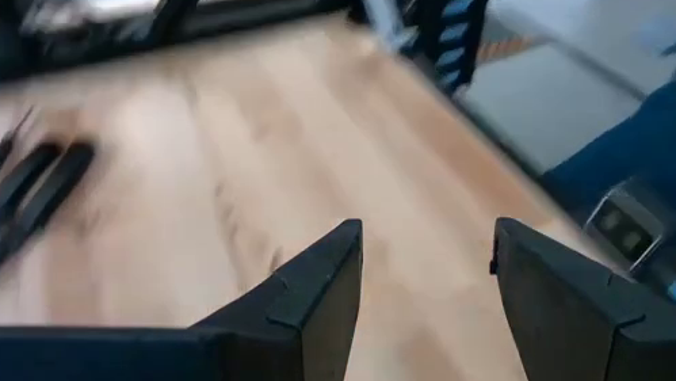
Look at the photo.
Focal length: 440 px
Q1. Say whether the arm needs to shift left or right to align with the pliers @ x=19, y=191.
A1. My answer: left.

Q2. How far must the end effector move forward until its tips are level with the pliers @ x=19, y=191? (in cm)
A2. 19.9 cm more.

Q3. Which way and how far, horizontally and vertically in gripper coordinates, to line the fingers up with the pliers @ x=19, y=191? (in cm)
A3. Go 29.0 cm left and 7.6 cm down.

